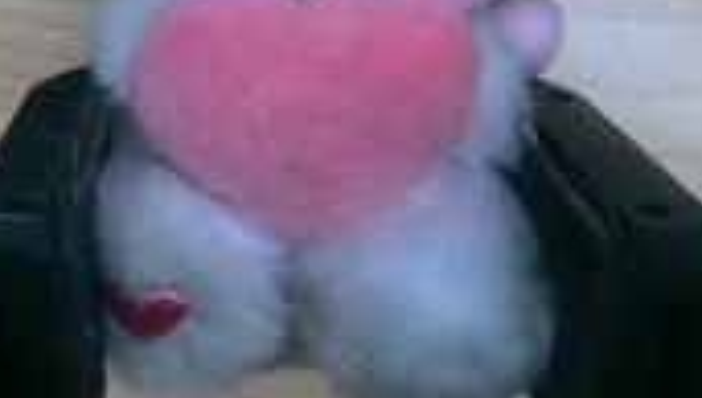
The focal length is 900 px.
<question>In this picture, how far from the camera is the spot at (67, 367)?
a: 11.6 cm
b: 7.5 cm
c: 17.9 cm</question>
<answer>b</answer>
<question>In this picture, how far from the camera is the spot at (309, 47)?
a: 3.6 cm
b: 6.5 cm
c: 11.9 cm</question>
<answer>b</answer>
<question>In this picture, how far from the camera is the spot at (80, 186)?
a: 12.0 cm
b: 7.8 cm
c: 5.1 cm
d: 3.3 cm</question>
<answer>b</answer>
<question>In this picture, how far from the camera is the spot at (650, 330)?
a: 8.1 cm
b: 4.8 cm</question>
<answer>a</answer>
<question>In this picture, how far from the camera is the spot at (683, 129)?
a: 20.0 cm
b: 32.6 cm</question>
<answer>a</answer>
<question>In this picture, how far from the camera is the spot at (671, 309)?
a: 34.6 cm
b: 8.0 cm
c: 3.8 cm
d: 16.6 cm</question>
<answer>b</answer>
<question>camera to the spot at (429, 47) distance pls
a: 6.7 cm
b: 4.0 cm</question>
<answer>a</answer>
